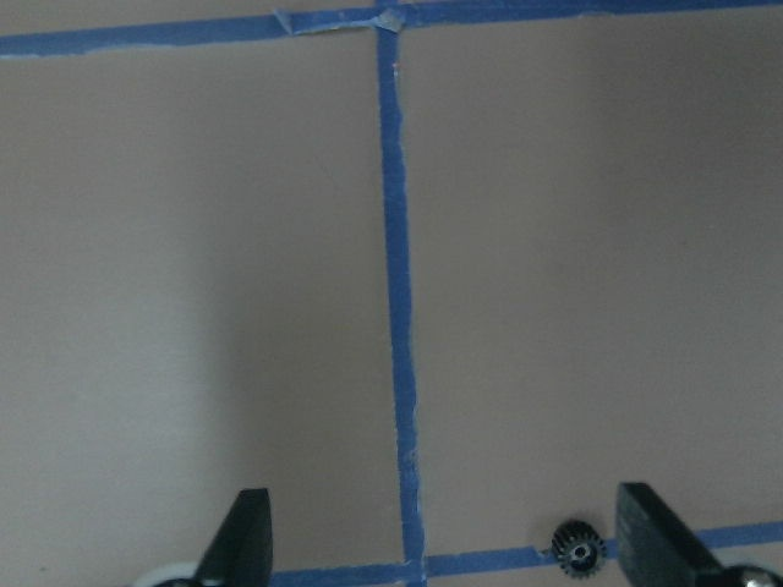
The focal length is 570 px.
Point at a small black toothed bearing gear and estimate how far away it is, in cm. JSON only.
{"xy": [578, 544], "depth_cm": 25.0}
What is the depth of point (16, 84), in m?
0.234
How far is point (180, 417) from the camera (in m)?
0.248
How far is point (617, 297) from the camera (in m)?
0.249
